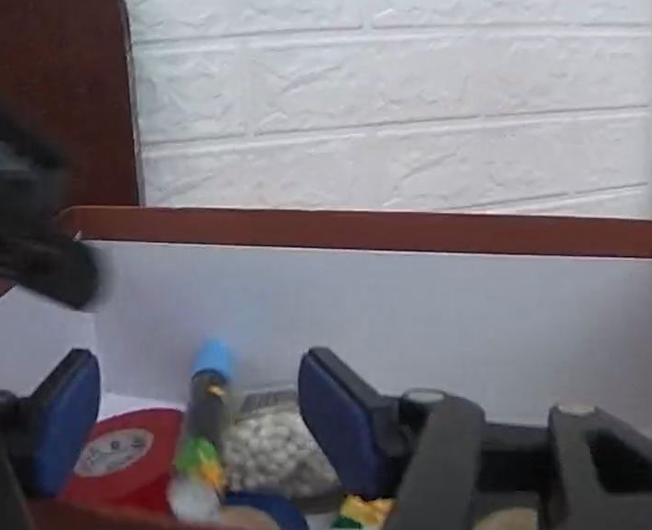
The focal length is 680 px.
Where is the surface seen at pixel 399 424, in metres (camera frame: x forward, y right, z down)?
(0.105, 0.012, 0.025)

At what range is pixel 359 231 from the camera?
282 mm

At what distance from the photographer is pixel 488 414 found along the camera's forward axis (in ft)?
0.983

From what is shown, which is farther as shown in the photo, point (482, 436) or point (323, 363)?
point (323, 363)

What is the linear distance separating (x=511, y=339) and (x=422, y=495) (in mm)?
222

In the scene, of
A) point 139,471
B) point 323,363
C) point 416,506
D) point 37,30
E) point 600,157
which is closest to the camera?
point 416,506

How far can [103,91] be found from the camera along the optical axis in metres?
0.429

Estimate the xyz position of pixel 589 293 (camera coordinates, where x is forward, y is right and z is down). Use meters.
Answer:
(0.274, 0.111, 0.013)

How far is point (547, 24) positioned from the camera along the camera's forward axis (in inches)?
20.55

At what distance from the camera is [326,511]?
0.237 metres

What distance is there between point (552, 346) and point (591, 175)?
0.343 m

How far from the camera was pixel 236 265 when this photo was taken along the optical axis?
292 millimetres

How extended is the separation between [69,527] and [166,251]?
0.616 feet

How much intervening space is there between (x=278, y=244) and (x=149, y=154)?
0.223 m

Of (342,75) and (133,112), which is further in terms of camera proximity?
(342,75)

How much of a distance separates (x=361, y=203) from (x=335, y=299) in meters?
0.245

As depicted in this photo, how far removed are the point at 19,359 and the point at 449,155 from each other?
1.244 feet

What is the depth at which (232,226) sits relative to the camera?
0.288 meters

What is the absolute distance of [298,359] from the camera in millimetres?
304

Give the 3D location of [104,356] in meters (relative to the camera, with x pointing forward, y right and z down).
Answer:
(0.320, -0.106, 0.046)

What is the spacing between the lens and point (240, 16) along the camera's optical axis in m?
0.459

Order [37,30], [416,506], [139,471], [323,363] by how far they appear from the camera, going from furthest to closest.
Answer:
[37,30] → [139,471] → [323,363] → [416,506]

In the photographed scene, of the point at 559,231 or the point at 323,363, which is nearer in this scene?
the point at 323,363
